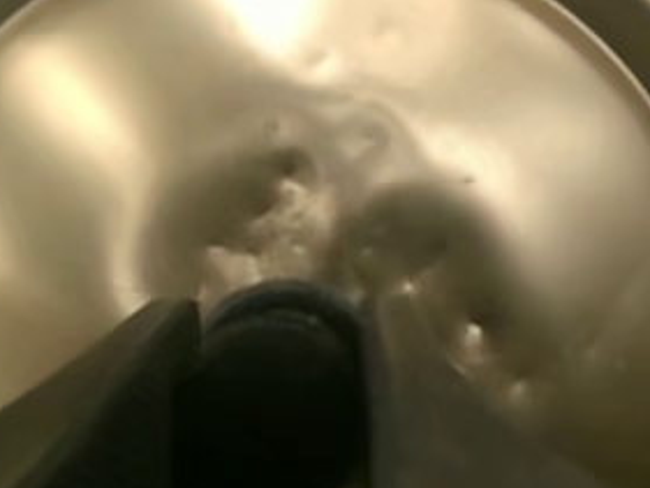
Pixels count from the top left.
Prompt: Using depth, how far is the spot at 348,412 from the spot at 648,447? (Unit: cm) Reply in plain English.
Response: Looks like 6.3 centimetres.

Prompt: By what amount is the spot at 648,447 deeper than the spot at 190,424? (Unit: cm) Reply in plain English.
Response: Around 3.3 centimetres deeper.

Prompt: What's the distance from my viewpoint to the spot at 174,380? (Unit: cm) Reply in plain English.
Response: The depth is 11.5 centimetres.

